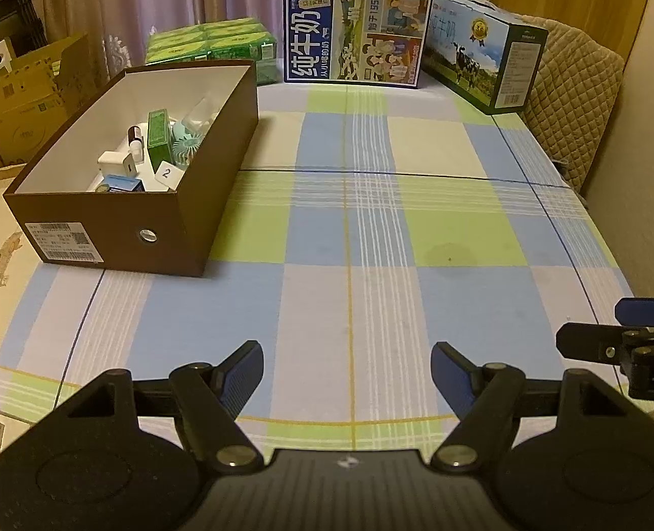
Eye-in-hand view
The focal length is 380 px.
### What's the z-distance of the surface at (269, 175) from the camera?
51.4 centimetres.

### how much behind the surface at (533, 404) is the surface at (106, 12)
115.8 centimetres.

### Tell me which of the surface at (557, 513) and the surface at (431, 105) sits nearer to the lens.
The surface at (557, 513).

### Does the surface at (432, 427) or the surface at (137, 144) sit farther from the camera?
The surface at (137, 144).

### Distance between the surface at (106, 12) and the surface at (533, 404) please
201.2 centimetres.

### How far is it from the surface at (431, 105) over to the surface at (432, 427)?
60.6 centimetres.

